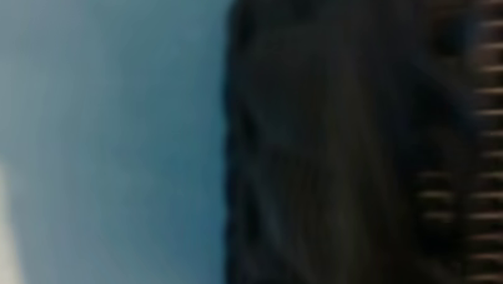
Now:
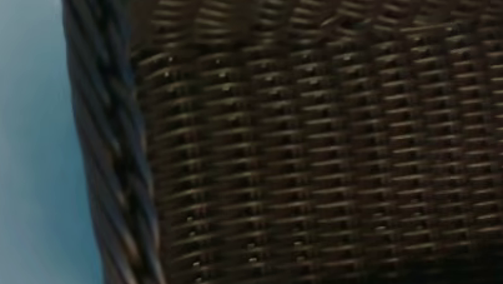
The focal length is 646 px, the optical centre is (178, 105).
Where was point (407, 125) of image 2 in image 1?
out of view
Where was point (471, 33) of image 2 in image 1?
out of view
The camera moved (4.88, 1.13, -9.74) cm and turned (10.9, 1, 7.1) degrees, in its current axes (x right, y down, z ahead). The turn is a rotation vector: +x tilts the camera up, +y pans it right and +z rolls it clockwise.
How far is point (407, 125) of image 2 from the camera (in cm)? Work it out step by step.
Same point in image 1: out of view, so can't triangulate
Estimated depth ≈ 26.6 cm
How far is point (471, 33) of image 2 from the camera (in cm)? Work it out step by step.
Same point in image 1: out of view, so can't triangulate
Estimated depth ≈ 27.2 cm
